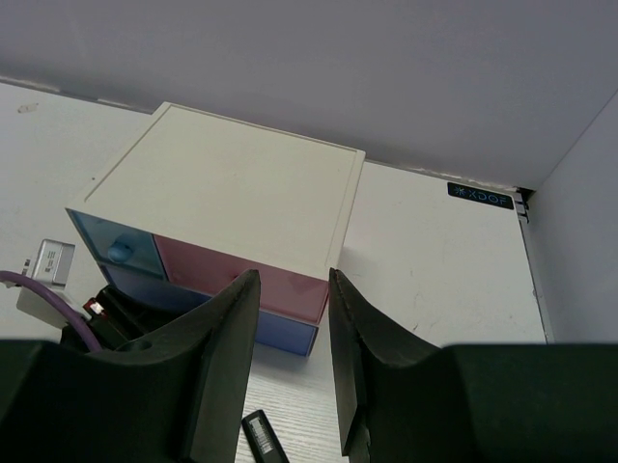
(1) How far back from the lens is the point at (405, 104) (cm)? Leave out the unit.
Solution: 59.9
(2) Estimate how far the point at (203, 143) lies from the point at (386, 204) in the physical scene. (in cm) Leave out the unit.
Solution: 31.1
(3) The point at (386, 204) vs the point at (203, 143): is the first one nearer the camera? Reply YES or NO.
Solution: NO
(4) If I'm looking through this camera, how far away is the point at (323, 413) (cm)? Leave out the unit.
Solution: 38.2
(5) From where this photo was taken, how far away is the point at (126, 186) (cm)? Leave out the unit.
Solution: 33.4
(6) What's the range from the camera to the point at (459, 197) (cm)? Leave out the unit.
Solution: 62.1
